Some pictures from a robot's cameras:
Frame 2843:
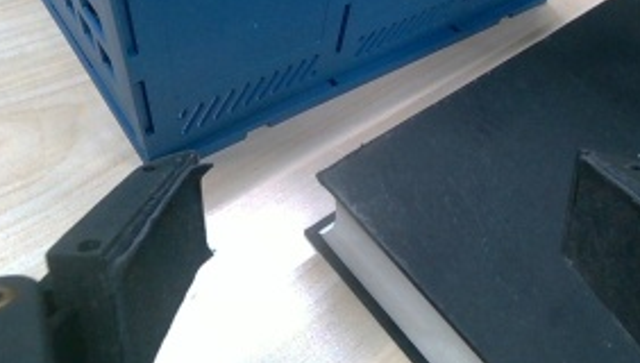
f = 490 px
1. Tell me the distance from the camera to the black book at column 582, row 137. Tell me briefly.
17.5 cm from the camera.
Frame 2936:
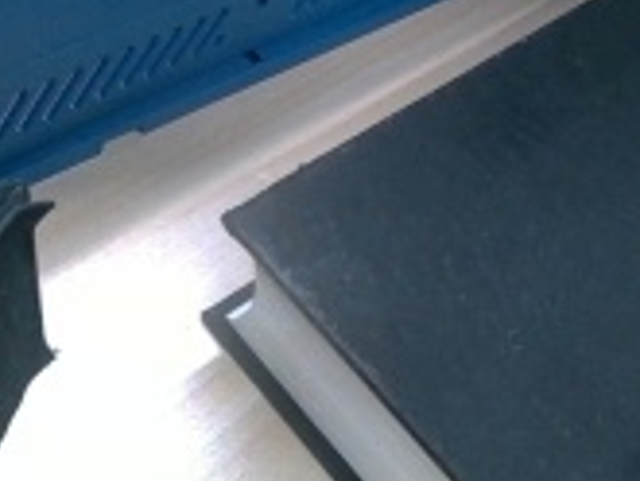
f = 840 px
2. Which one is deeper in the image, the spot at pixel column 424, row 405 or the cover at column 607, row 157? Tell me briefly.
That would be the cover at column 607, row 157.
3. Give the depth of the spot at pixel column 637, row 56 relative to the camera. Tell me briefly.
Around 19.5 cm.
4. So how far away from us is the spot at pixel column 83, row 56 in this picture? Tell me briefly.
That's 16.8 cm.
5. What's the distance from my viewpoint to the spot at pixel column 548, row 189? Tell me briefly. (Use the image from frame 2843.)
Close to 15.9 cm.
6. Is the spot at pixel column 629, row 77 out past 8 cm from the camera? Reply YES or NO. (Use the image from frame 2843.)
YES
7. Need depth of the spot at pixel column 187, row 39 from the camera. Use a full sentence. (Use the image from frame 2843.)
The spot at pixel column 187, row 39 sits about 14.6 cm away.
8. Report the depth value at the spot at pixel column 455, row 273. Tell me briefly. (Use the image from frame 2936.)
About 15.0 cm.
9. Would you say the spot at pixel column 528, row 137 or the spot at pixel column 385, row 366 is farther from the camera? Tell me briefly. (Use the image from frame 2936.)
The spot at pixel column 528, row 137 sits farther back.
